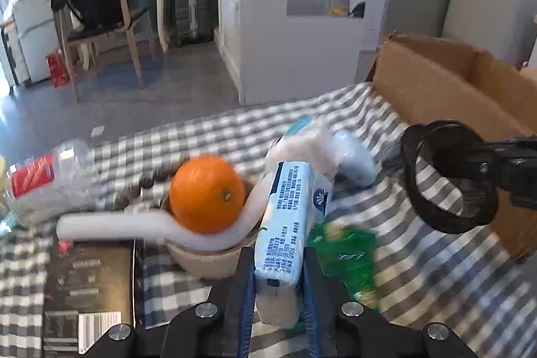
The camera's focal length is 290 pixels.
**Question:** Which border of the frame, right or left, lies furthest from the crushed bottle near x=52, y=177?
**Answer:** Right

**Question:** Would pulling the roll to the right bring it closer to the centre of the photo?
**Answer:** No

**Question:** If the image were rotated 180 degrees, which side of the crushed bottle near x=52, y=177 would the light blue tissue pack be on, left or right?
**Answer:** Left

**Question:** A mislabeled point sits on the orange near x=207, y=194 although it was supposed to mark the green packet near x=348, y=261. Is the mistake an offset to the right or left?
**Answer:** Left

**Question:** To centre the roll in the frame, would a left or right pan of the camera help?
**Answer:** Right

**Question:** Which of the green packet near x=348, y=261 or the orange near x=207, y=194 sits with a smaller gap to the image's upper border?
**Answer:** The orange

